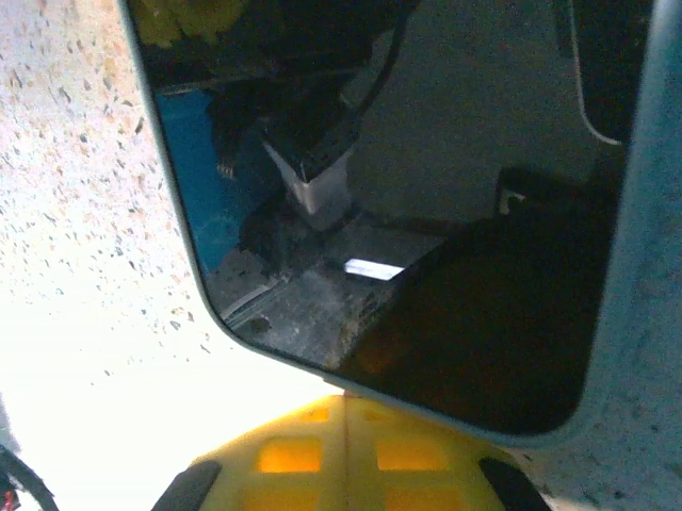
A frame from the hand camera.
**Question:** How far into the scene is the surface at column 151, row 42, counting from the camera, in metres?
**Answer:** approximately 0.073 m

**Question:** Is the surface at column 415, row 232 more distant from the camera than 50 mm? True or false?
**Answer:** true

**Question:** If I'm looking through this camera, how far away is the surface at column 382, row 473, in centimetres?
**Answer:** approximately 6.0 cm

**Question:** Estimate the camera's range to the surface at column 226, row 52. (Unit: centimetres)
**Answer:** approximately 6.6 cm

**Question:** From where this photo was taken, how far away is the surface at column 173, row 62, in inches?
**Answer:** approximately 2.8 in

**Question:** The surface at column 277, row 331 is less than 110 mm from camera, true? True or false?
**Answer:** true

